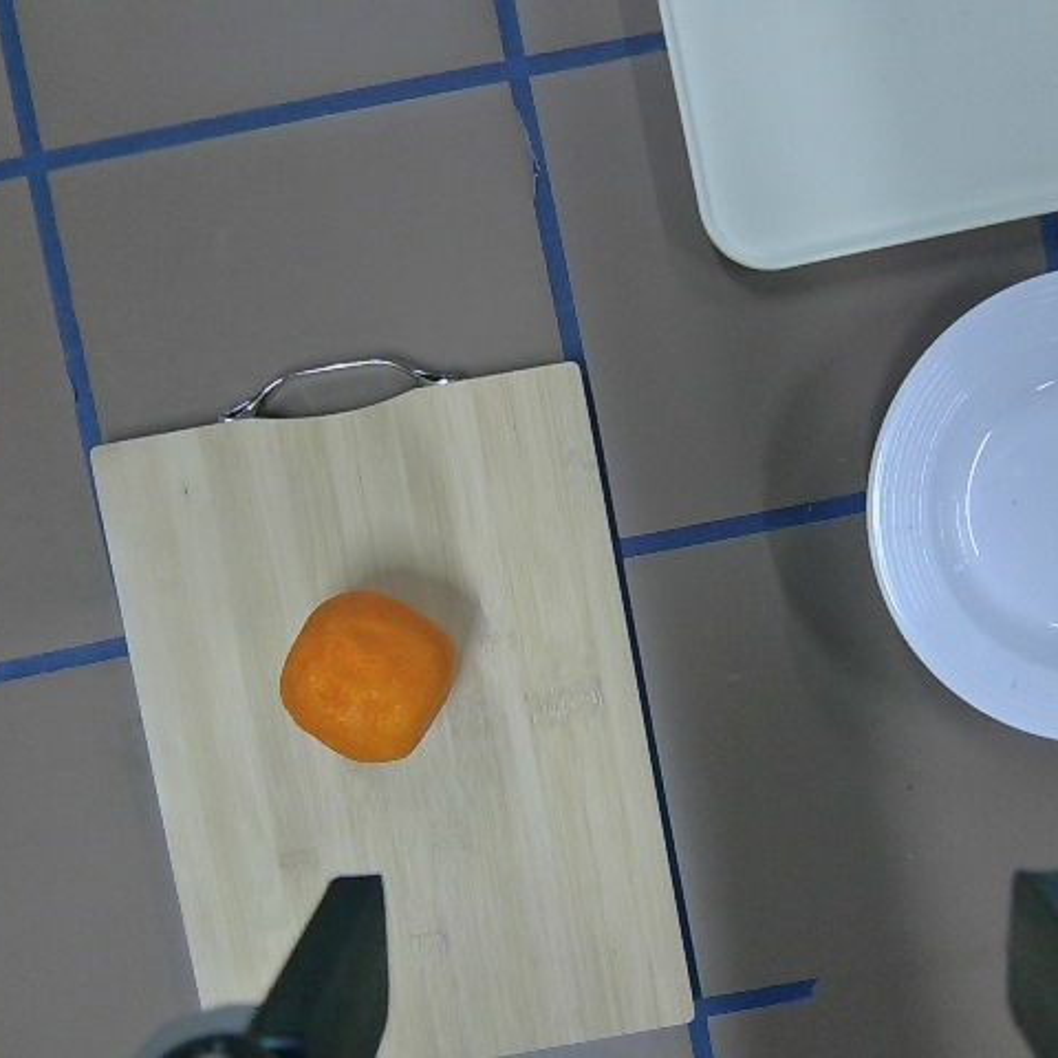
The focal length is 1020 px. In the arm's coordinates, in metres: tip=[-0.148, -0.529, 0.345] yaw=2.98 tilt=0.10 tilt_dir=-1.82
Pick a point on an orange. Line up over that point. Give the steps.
Orange: at (371, 666)
Going straight down, the gripper lands at: (635, 641)
Error right in the image ≈ -0.115 m
Error up in the image ≈ 0.001 m
Image right, in the arm's axes = (cos(yaw), sin(yaw)) = (cos(2.98), sin(2.98)) = (-0.987, 0.161)
Image up, in the arm's axes = (-sin(yaw), cos(yaw)) = (-0.161, -0.987)
Move = error right × image right + error up × image up = -0.115 × (-0.987, 0.161) + 0.001 × (-0.161, -0.987) = (0.113, -0.020) m
Goal = tip + move = (-0.148, -0.529) + (0.113, -0.020) = (-0.035, -0.549) m
Length of the move = √(0.113² + (-0.020)²) = 0.115 m
Lined up before the move (within 0.02 m)? 0.115 ≥ 0.02, so no
